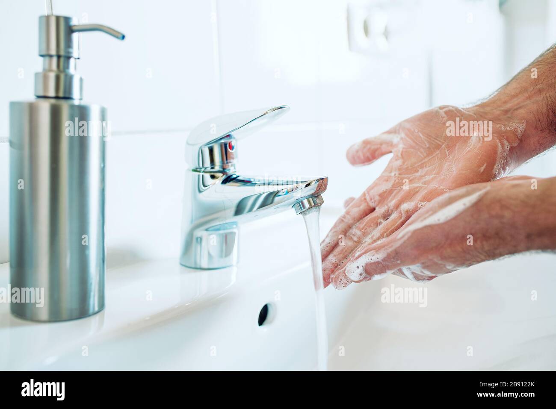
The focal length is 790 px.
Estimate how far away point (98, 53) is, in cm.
60.9
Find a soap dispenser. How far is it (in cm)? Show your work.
Location: (58, 186)
Edge pixels: (54, 319), (60, 17)
Size in pixels = √((60 − 54)² + (319 − 17)²) = 302 px
Actual size ≈ 18.3 cm
Distance from the camera = focal length × actual size / size in pixels = 790 × 18.3 / 302 = 47.9 cm
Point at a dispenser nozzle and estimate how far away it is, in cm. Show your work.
Location: (98, 29)
Edge pixels: (72, 25), (124, 35)
Size in pixels = √((124 − 72)² + (35 − 25)²) = 53 px
Actual size ≈ 3.2 cm
Distance from the camera = focal length × actual size / size in pixels = 790 × 3.2 / 53 = 47.7 cm
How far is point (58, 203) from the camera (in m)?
0.478
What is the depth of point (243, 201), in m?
0.581
